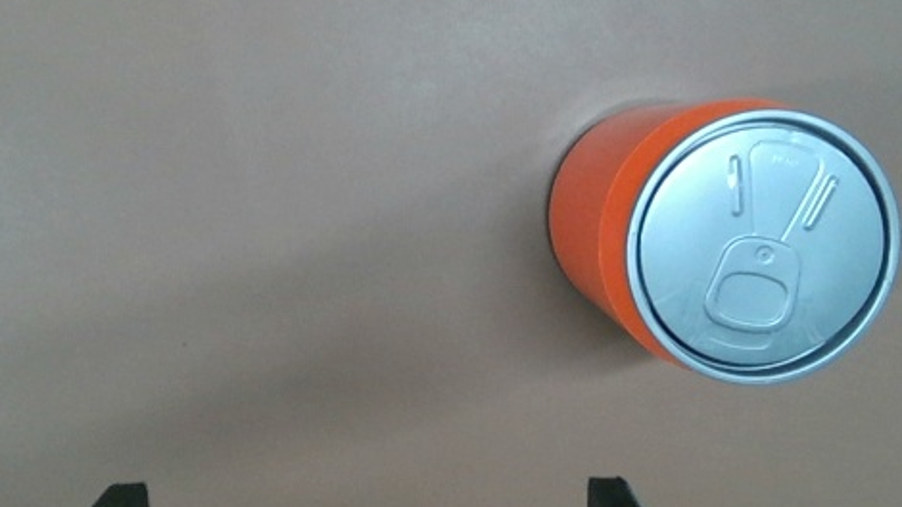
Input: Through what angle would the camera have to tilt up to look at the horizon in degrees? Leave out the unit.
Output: 79
